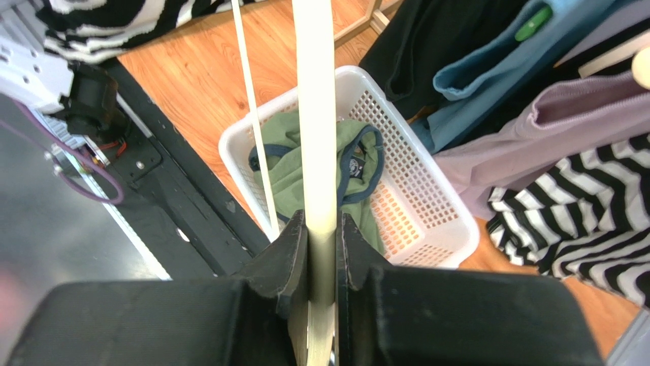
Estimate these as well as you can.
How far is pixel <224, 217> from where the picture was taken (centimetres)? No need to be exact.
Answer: 56 centimetres
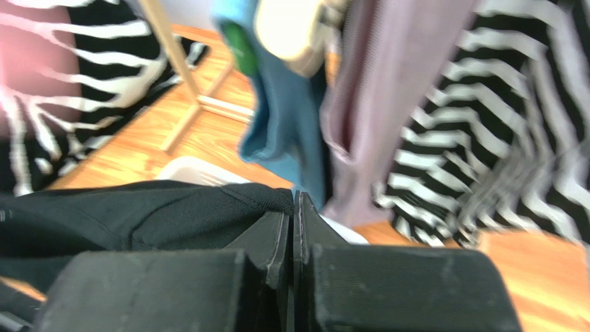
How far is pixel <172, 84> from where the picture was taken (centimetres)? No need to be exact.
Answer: 71 centimetres
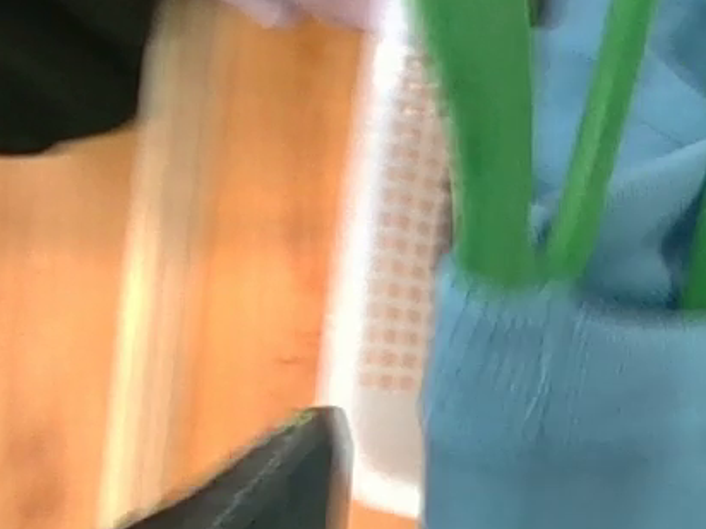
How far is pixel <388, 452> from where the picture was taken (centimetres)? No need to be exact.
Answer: 50 centimetres
